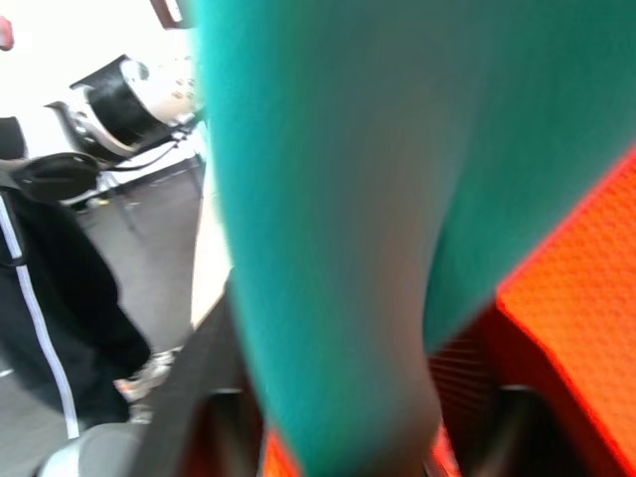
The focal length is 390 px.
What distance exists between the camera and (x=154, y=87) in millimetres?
272

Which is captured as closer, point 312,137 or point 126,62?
point 312,137

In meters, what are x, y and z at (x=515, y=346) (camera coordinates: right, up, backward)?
(0.033, -0.018, -0.064)

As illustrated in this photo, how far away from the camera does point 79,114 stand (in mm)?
281

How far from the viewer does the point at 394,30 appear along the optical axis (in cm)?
5.2

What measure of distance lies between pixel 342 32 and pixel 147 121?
27.5cm

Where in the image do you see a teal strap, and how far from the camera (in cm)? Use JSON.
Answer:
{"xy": [328, 228], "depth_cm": 5.5}

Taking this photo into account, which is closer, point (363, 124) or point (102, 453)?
point (363, 124)

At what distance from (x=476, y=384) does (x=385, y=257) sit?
2.6 centimetres

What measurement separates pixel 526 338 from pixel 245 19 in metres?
0.064

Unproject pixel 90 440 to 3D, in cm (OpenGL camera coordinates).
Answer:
(-17.9, -16.3, -31.1)

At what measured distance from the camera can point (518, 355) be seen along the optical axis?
6.3cm

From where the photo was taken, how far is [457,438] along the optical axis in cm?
6.5

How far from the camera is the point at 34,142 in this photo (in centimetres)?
27.0

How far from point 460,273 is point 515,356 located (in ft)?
0.052

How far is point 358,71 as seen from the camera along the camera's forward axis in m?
0.052

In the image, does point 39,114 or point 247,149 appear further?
point 39,114

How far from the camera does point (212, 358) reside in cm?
6.1
